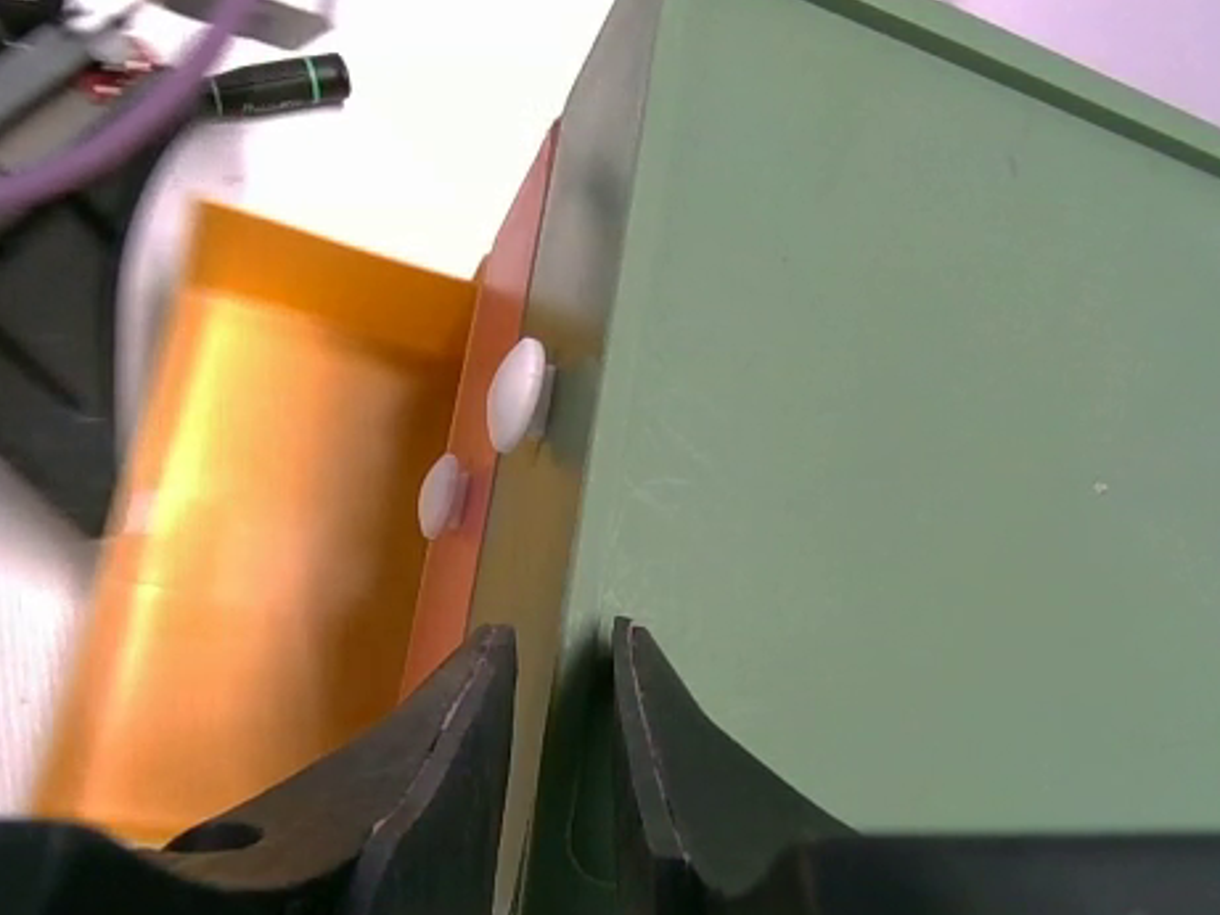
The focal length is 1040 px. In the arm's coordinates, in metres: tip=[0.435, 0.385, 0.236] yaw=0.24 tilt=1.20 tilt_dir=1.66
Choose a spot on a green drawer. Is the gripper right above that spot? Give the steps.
Green drawer: pixel (993, 435)
Spot straight below the gripper: (560, 651)
Offset right in the picture ≈ 0.080 m
Offset up in the picture ≈ 0.044 m
Picture right, in the arm's axes = (cos(yaw), sin(yaw)) = (cos(0.24), sin(0.24)) = (0.971, 0.238)
Picture up, in the arm's axes = (-sin(yaw), cos(yaw)) = (-0.238, 0.971)
Move = offset right * picture right + offset up * picture up = 0.080 * (0.971, 0.238) + 0.044 * (-0.238, 0.971) = (0.067, 0.062) m
New position = tip + move = (0.435, 0.385) + (0.067, 0.062) = (0.502, 0.447) m
Length of the move = sqrt(0.067^2 + 0.062^2) = 0.091 m
Lined up (within 0.02 m)? 0.091 >= 0.02, so no
